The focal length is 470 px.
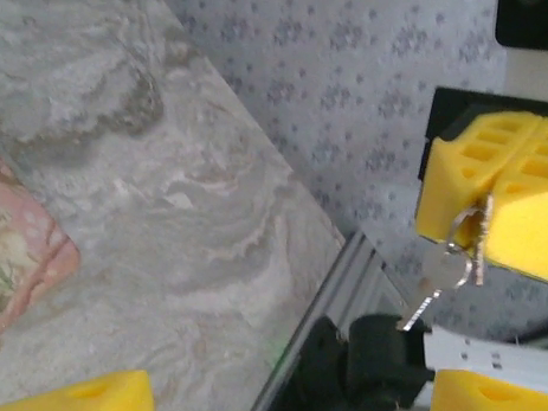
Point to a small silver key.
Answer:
(439, 280)

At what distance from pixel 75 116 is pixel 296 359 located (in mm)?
345

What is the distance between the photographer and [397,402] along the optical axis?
398 mm

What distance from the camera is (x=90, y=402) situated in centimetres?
7.5

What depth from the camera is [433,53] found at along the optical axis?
0.59 meters

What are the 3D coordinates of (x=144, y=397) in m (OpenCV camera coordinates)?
(-0.025, 0.038, 0.090)

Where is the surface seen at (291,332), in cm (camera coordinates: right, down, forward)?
(2.1, 14.9, 54.1)

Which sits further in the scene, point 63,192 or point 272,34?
point 272,34

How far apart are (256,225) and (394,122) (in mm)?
243

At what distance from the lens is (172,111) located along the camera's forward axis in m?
0.57

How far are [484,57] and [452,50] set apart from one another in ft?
0.13

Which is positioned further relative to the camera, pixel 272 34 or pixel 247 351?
pixel 272 34

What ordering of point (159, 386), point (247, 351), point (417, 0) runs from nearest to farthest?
point (159, 386) → point (247, 351) → point (417, 0)

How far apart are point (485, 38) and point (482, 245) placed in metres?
0.54

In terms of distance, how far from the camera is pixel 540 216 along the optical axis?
11.3cm

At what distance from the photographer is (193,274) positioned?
0.47 metres

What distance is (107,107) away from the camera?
1.639ft

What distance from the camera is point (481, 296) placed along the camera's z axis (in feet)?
2.42
